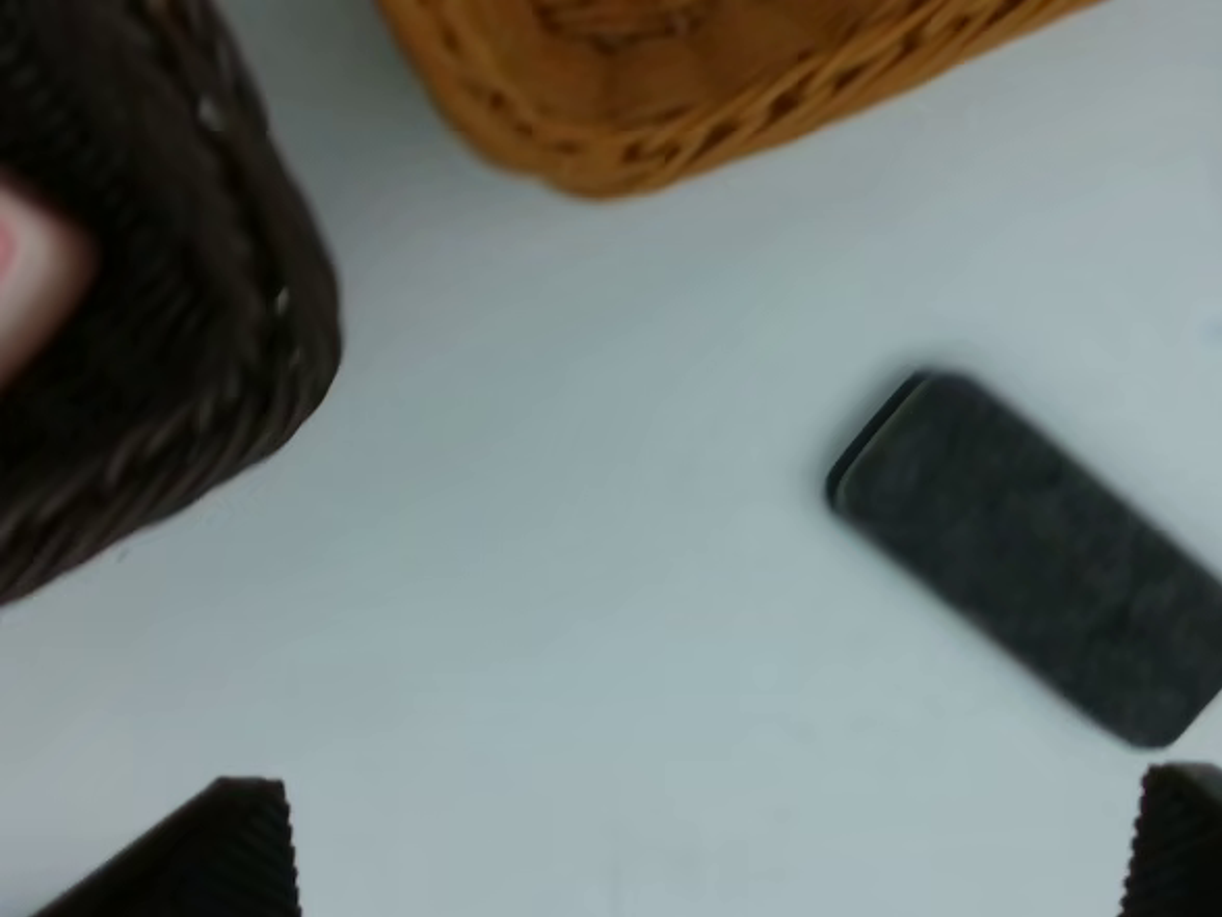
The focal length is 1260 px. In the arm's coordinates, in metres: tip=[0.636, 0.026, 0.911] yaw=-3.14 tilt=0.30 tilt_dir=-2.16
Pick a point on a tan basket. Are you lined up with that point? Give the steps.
Tan basket: at (612, 96)
Where the gripper would land: (553, 510)
Error right in the picture ≈ 0.011 m
Error up in the picture ≈ 0.092 m
Picture right, in the arm's axes = (cos(yaw), sin(yaw)) = (cos(-3.14), sin(-3.14)) = (-1.000, -0.002)
Picture up, in the arm's axes = (-sin(yaw), cos(yaw)) = (0.002, -1.000)
Move = error right × picture right + error up × picture up = 0.011 × (-1.000, -0.002) + 0.092 × (0.002, -1.000) = (-0.011, -0.092) m
Goal = tip + move = (0.636, 0.026) + (-0.011, -0.092) = (0.625, -0.066) m
Distance to move = √((-0.011)² + (-0.092)²) = 0.093 m
Lined up (within 0.02 m)? 0.093 ≥ 0.02, so no
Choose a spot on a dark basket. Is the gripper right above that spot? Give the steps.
Dark basket: at (210, 217)
Where the gripper would land: (553, 510)
Error right in the picture ≈ -0.061 m
Error up in the picture ≈ 0.064 m
Picture right, in the arm's axes = (cos(yaw), sin(yaw)) = (cos(-3.14), sin(-3.14)) = (-1.000, -0.002)
Picture up, in the arm's axes = (-sin(yaw), cos(yaw)) = (0.002, -1.000)
Move = error right × picture right + error up × picture up = -0.061 × (-1.000, -0.002) + 0.064 × (0.002, -1.000) = (0.061, -0.064) m
Goal = tip + move = (0.636, 0.026) + (0.061, -0.064) = (0.697, -0.038) m
Distance to move = √(0.061² + (-0.064)²) = 0.088 m
Lined up (within 0.02 m)? 0.088 ≥ 0.02, so no
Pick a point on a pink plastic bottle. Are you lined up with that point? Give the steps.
Pink plastic bottle: at (48, 258)
Where the gripper would land: (553, 510)
Error right in the picture ≈ -0.101 m
Error up in the picture ≈ 0.059 m
Picture right, in the arm's axes = (cos(yaw), sin(yaw)) = (cos(-3.14), sin(-3.14)) = (-1.000, -0.002)
Picture up, in the arm's axes = (-sin(yaw), cos(yaw)) = (0.002, -1.000)
Move = error right × picture right + error up × picture up = -0.101 × (-1.000, -0.002) + 0.059 × (0.002, -1.000) = (0.101, -0.059) m
Goal = tip + move = (0.636, 0.026) + (0.101, -0.059) = (0.737, -0.033) m
Distance to move = √(0.101² + (-0.059)²) = 0.117 m
Lined up (within 0.02 m)? 0.117 ≥ 0.02, so no
